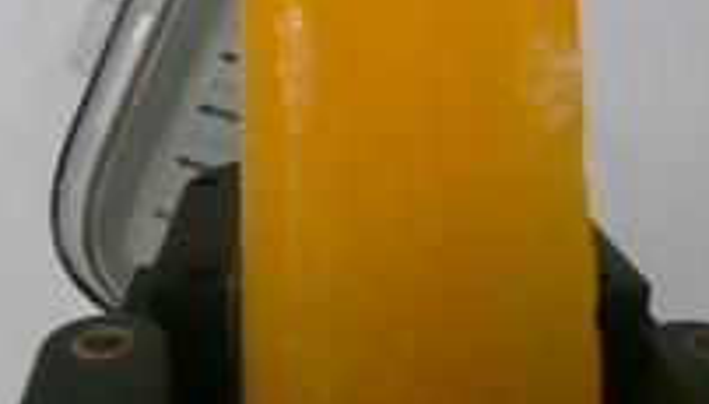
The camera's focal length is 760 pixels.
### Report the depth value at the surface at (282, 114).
7.4 centimeters

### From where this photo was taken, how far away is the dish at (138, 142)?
20.7 centimeters

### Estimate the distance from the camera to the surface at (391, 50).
7.5 centimeters

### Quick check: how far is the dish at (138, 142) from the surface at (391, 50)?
14.6 centimeters

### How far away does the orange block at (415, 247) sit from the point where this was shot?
7.3 centimeters

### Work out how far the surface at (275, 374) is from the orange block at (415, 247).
1.8 centimeters

